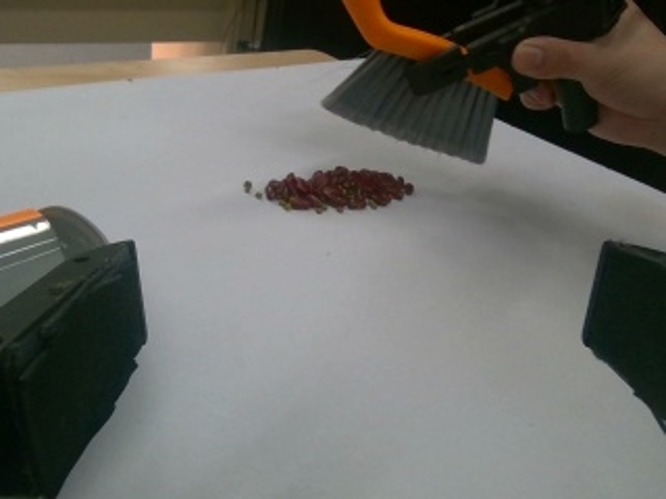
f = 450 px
Q: please estimate depth for the spot at pixel column 469, row 377
Roughly is fine. Write numbers in words.
A: Nine inches
Q: I'd like the distance from the camera to the spot at pixel column 152, row 192. Roughly is fine. Write numbers in words.
A: Eleven inches
Q: Which is farther away in this picture, the spot at pixel column 125, row 140 or the spot at pixel column 142, row 198?
A: The spot at pixel column 125, row 140
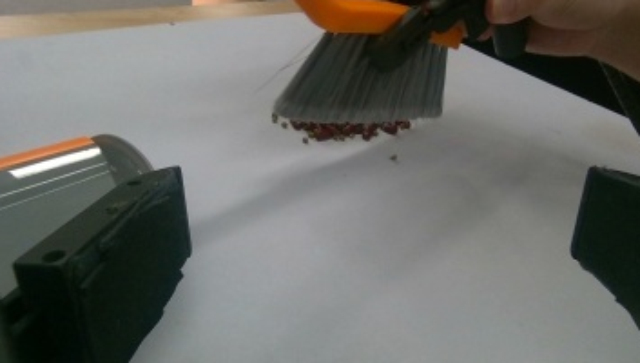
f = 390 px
Q: please estimate depth for the spot at pixel column 294, row 8
Roughly is fine. Write numbers in words.
A: Twenty-five inches
Q: I'd like the distance from the camera to the spot at pixel column 490, row 19. Roughly is fine. Write numbers in words.
A: Nine inches
Q: Which is farther away in this picture, the spot at pixel column 385, row 196 or the spot at pixel column 115, row 304?
A: The spot at pixel column 385, row 196
